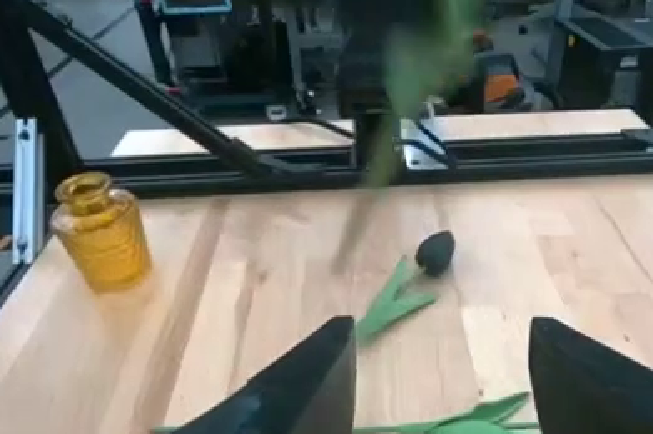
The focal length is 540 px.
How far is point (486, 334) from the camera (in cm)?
45.8
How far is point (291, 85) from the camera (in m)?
2.88
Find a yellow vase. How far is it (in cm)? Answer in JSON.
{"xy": [97, 226], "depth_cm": 47.3}
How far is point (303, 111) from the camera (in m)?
2.82
